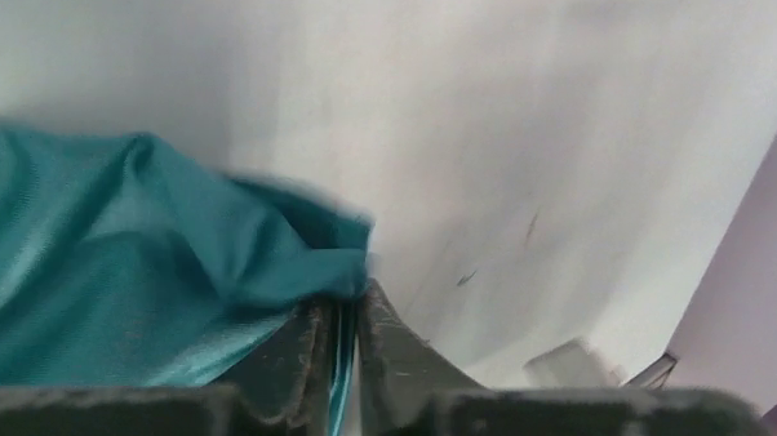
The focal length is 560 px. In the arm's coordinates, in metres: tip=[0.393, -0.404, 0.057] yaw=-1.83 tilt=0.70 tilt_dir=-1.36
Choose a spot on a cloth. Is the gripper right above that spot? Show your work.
Cloth: pixel (29, 258)
Going straight down, the gripper lands at: (269, 221)
Error right in the picture ≈ -0.066 m
Error up in the picture ≈ 0.019 m, after correcting for the viewing angle (in raw pixels, the point is below the landing spot)
Picture right, in the arm's axes = (cos(yaw), sin(yaw)) = (cos(-1.83), sin(-1.83)) = (-0.256, -0.967)
Picture up, in the arm's axes = (-sin(yaw), cos(yaw)) = (0.967, -0.256)
Move = error right × picture right + error up × picture up = -0.066 × (-0.256, -0.967) + 0.019 × (0.967, -0.256) = (0.035, 0.059) m
New position = tip + move = (0.393, -0.404) + (0.035, 0.059) = (0.428, -0.345) m
Distance to move = √(0.035² + 0.059²) = 0.069 m
Lined up (within 0.02 m)? 0.069 ≥ 0.02, so no
